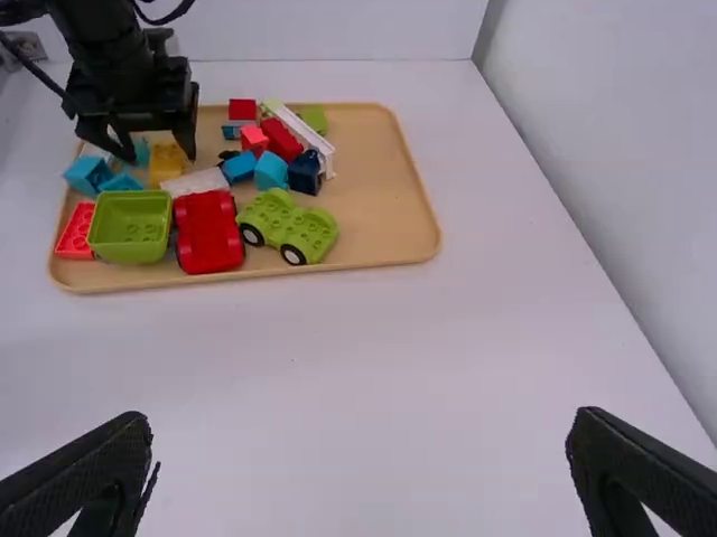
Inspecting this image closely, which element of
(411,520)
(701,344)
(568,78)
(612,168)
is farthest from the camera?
(568,78)

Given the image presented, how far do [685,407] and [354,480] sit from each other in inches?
12.30

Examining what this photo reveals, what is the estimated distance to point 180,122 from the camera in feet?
1.317

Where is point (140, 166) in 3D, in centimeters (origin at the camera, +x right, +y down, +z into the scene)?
(-24.2, -11.9, 48.2)

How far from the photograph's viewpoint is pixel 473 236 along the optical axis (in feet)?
1.608

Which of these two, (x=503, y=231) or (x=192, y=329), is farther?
(x=503, y=231)

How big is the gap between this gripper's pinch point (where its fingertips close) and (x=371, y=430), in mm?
274

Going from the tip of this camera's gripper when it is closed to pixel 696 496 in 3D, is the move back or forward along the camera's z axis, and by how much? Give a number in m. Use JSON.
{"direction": "back", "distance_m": 0.035}

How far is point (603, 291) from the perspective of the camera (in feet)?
1.536

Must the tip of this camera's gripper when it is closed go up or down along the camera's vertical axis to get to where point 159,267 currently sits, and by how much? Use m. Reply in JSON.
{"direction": "up", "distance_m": 0.040}

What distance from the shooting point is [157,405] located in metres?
0.345

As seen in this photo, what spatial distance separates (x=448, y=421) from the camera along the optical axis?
36.5cm

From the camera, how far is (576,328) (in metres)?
0.435

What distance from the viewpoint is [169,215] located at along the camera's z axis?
0.402 meters

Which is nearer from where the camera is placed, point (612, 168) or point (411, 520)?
point (411, 520)

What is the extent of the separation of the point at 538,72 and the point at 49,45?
0.659 meters

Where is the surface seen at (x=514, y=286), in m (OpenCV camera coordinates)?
(0.161, 0.014, 0.455)

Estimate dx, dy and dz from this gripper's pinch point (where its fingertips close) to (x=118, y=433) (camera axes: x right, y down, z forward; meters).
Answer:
(-0.047, -0.004, -0.012)

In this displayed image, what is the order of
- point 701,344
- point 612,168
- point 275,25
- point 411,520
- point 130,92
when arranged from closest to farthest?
point 411,520, point 130,92, point 701,344, point 612,168, point 275,25

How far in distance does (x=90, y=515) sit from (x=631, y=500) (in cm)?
10.1

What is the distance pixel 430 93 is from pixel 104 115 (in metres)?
0.443

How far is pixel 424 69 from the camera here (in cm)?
69.0

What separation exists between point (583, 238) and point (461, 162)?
17.4 cm

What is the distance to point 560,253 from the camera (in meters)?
0.492

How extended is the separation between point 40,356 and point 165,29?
1.084ft

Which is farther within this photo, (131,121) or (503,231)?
(503,231)

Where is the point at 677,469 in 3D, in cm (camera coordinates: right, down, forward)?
(4.7, 2.9, 6.5)
